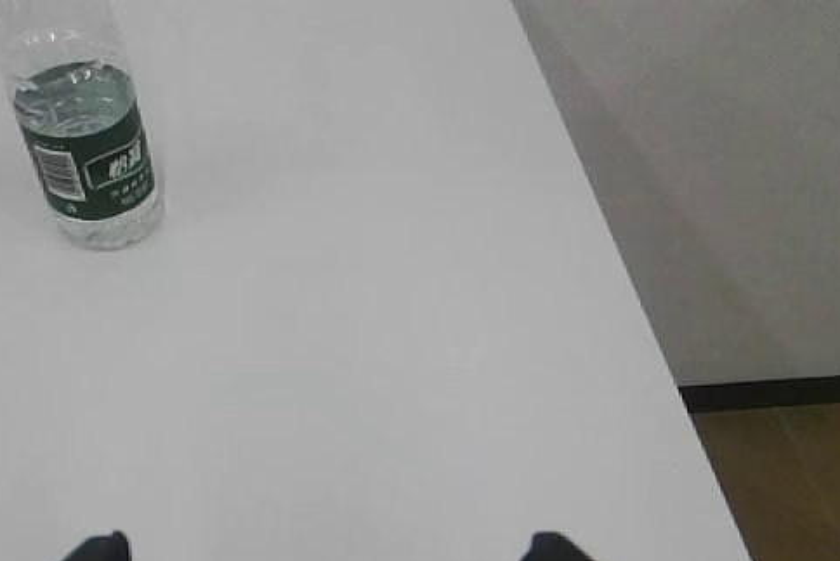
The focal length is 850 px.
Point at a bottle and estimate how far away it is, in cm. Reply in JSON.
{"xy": [82, 138], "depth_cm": 38.5}
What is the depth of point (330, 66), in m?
0.55
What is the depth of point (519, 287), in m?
0.43
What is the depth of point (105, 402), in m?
0.39
